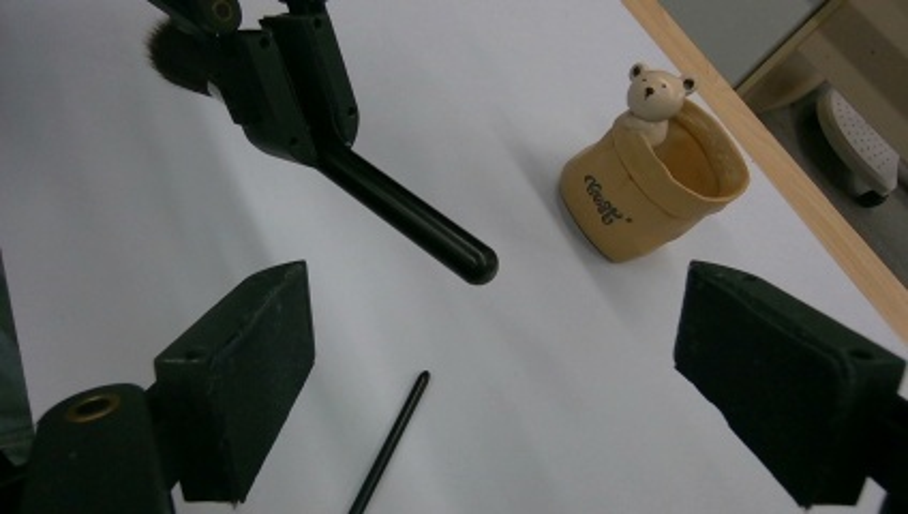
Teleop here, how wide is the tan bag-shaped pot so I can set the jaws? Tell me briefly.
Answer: Just about 9.7 cm.
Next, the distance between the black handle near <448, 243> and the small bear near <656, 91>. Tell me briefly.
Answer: Somewhere around 16.3 cm.
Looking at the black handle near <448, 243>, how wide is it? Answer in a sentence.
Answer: I'd say 1.0 cm.
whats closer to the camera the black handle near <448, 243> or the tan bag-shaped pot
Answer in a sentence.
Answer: That would be the black handle.
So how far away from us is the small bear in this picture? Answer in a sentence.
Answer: I'd estimate 23.0 cm.
